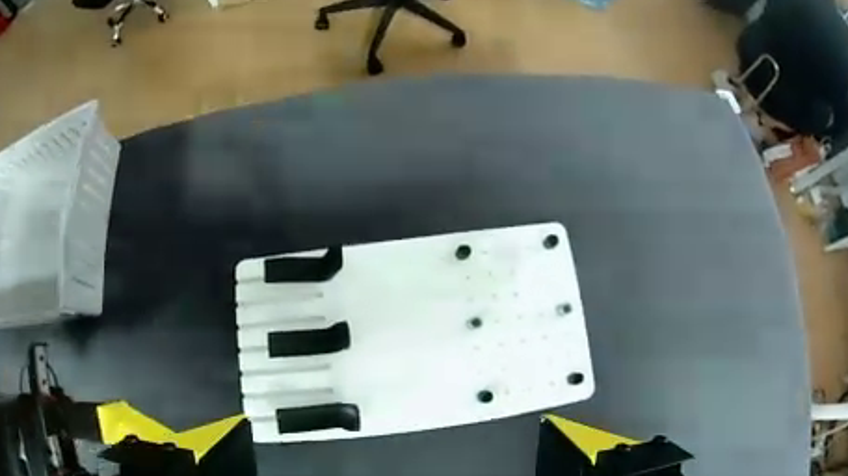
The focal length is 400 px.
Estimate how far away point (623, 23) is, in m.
1.373
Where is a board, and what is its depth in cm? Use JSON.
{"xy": [450, 320], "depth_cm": 31.9}
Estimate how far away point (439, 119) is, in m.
0.369
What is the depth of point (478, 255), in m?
0.331
